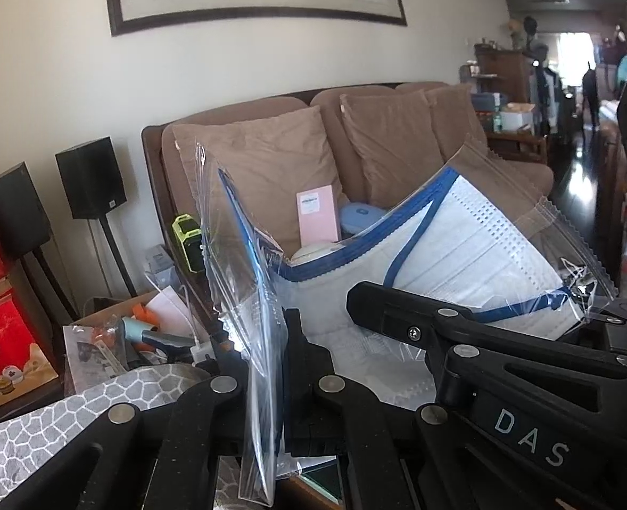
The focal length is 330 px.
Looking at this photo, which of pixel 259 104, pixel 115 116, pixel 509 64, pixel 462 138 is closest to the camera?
pixel 115 116

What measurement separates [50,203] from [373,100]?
4.478ft

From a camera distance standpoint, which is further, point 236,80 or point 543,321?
point 236,80

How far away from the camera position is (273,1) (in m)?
1.149

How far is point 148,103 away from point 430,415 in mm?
1258

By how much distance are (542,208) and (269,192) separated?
928 mm

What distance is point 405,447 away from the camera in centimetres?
6.6

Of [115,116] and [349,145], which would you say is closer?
[115,116]

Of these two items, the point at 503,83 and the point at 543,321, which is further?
the point at 503,83

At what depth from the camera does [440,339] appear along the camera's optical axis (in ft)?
0.310

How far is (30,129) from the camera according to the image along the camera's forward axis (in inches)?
29.22

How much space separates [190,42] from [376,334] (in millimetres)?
1306

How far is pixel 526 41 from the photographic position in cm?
246.9

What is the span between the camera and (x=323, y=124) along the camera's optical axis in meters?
1.224

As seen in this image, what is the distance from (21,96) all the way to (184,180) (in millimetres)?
706

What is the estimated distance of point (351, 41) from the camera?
1459 millimetres

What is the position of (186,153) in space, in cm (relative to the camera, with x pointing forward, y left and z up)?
(92.7, 39.0, 31.3)

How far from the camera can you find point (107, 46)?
82.3 cm

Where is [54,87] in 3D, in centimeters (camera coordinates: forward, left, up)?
(75.1, 87.4, 56.6)

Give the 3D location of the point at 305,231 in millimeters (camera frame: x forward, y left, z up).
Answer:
(988, 25, 72)

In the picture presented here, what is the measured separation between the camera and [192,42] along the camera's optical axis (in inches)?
39.79

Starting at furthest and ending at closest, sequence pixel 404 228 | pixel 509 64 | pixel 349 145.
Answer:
pixel 509 64 → pixel 349 145 → pixel 404 228
